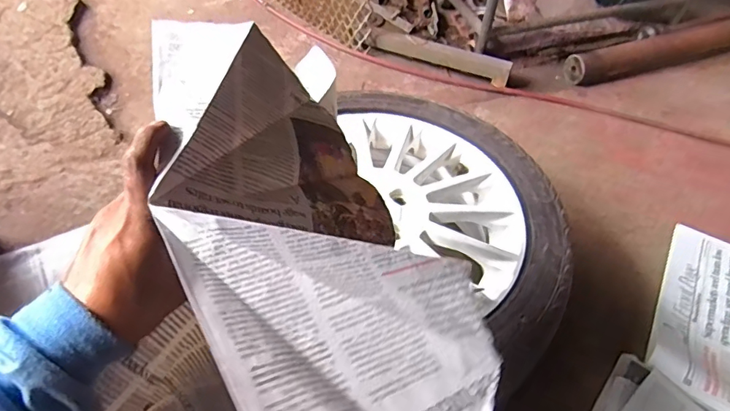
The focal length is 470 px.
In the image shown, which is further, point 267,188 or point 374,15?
point 374,15

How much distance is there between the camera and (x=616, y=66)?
52.80 inches

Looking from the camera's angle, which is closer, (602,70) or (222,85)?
(222,85)

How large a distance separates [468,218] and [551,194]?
0.135 meters

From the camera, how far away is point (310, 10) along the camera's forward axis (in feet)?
4.825

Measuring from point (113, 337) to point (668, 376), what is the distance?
31.46 inches

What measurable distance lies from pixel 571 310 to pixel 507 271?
0.933 feet

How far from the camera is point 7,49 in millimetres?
1367

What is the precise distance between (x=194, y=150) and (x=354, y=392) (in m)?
0.183

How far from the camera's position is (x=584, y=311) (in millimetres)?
841

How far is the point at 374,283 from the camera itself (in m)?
0.304

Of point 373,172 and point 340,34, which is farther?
point 340,34

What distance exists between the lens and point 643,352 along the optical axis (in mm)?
777

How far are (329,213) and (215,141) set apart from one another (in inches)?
4.15

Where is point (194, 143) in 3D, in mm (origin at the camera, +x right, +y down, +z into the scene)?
(-112, -41, 312)

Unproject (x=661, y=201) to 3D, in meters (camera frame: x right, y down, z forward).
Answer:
(0.633, -0.009, 1.014)

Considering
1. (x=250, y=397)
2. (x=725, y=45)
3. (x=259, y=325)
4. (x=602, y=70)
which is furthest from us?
(x=725, y=45)

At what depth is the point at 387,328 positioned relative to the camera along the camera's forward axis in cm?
27.7

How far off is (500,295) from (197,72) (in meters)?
0.448

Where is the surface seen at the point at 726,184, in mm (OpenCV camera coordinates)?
(834, -47, 1095)

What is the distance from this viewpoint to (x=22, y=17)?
1473mm

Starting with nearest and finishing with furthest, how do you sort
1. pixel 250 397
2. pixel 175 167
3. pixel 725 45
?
pixel 250 397 < pixel 175 167 < pixel 725 45

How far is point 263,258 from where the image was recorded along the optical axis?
276mm
